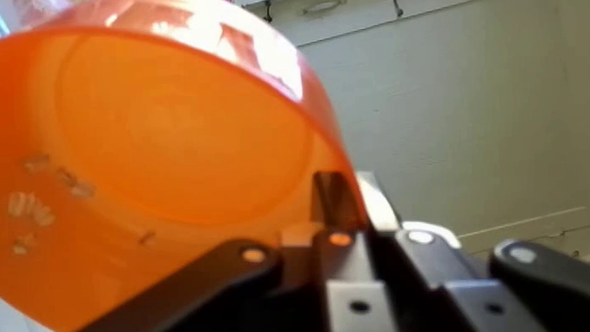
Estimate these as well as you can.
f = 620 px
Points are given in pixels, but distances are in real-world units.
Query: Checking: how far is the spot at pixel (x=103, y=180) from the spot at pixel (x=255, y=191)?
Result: 49 mm
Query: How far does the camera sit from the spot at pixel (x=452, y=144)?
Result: 1570 mm
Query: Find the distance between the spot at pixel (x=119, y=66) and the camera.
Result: 171 mm
